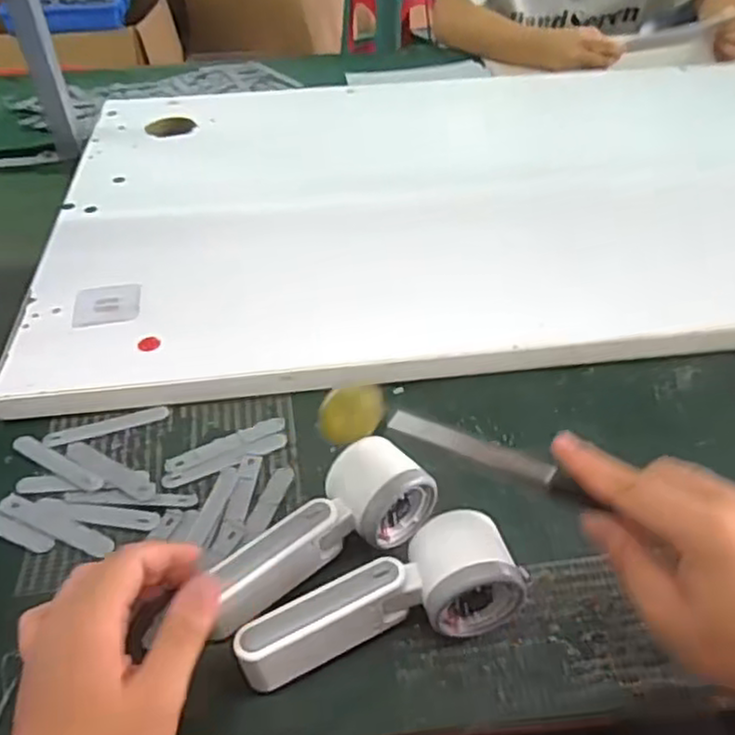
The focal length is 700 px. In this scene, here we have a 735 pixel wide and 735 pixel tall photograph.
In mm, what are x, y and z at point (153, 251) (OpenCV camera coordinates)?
(-216, -117, 712)

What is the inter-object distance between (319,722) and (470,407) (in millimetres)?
266

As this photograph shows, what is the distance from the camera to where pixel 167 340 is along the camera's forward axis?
60.4 centimetres

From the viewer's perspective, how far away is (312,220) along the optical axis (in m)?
0.837

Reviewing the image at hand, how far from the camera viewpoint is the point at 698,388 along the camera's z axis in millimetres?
585

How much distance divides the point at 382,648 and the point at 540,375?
10.87 inches

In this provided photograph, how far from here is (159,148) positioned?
87.4 cm

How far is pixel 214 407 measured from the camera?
0.574m

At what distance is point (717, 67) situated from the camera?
1015 millimetres

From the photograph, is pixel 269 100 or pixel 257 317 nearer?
pixel 257 317

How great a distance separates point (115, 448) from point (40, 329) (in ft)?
0.484

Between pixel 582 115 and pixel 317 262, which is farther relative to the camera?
pixel 582 115

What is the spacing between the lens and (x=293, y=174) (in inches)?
34.89

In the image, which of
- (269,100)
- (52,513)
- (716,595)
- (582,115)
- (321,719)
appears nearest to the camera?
(716,595)

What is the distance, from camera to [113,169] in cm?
82.7

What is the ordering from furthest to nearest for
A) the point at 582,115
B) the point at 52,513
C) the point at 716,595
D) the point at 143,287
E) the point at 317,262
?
the point at 582,115, the point at 317,262, the point at 143,287, the point at 52,513, the point at 716,595

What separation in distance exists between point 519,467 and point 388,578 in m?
0.100

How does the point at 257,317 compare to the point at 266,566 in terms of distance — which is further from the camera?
the point at 257,317

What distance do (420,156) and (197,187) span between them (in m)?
0.319

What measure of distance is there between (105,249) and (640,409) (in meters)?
0.523

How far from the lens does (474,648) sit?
0.422 meters

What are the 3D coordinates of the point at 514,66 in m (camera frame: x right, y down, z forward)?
(0.238, -0.486, 1.134)

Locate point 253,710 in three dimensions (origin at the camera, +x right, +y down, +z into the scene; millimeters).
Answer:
(-64, 193, 397)
